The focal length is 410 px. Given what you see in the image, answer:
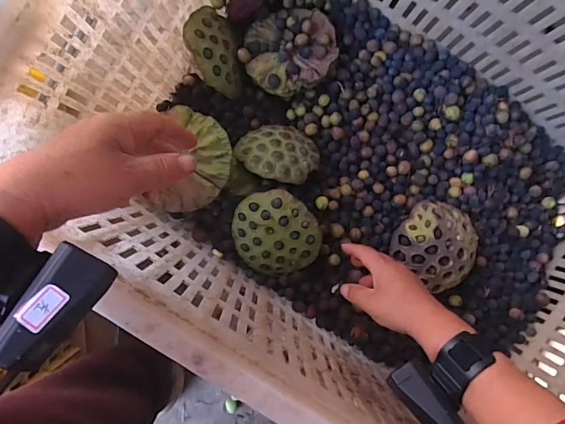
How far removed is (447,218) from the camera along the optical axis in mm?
556

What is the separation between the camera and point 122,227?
437 millimetres

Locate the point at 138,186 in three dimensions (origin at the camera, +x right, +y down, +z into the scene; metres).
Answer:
(-0.097, -0.017, 0.277)

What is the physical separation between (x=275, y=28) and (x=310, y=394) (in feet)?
1.639

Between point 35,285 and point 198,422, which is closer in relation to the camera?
point 35,285

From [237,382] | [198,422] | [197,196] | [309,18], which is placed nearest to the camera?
[237,382]

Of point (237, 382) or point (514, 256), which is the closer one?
point (237, 382)

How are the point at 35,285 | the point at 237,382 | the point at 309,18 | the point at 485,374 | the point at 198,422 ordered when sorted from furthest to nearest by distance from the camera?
the point at 198,422
the point at 309,18
the point at 485,374
the point at 237,382
the point at 35,285

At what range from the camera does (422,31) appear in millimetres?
596

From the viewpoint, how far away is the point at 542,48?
0.494m

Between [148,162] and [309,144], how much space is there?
368 mm

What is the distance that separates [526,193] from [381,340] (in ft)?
1.029

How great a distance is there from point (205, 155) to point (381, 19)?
330 mm

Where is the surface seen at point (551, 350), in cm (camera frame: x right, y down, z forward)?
(35.2, 18.2, 54.0)

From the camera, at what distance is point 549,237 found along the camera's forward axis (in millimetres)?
613

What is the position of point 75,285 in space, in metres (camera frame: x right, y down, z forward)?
(-0.114, 0.041, 0.227)

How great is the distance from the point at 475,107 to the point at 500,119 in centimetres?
3.8

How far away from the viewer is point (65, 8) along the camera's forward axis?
1.166 feet

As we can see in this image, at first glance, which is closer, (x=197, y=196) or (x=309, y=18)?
(x=197, y=196)

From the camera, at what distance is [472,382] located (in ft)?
1.167

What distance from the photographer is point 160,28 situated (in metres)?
0.517

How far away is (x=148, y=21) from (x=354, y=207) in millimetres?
357

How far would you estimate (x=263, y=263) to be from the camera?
1.835 ft
